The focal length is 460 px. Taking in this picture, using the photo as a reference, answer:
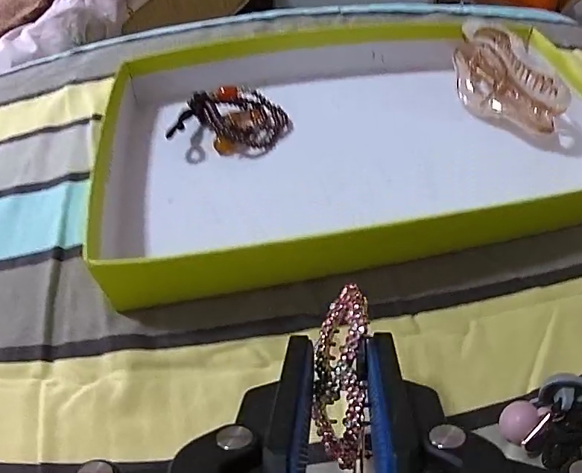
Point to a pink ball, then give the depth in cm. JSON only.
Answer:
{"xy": [550, 422], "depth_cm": 13.3}

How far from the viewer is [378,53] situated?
272 millimetres

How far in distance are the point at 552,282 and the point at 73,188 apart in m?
0.246

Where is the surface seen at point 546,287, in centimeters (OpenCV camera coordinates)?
(11.3, 2.4, 18.1)

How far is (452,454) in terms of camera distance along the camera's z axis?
7.0cm

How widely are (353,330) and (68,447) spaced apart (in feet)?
0.397

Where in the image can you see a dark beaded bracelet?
[237, 124]

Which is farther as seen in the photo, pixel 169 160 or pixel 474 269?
pixel 169 160

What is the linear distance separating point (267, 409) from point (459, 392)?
0.099 meters

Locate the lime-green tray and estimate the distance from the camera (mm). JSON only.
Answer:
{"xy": [345, 251], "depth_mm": 175}

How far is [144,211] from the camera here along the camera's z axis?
0.705 ft

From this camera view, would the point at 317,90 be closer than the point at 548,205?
No

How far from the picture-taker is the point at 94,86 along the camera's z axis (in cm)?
29.1

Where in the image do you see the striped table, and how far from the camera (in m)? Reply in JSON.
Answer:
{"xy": [47, 389], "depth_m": 0.162}

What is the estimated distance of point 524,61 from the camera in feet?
0.778

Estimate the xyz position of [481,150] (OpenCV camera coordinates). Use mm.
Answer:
(104, -48, 234)

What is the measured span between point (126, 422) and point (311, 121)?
0.588 feet

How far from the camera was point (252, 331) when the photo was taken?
0.177m

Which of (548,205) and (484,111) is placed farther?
(484,111)

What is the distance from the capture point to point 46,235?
21.1 centimetres

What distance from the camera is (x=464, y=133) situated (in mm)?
242

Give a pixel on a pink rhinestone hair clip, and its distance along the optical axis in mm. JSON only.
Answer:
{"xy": [341, 374], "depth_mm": 112}
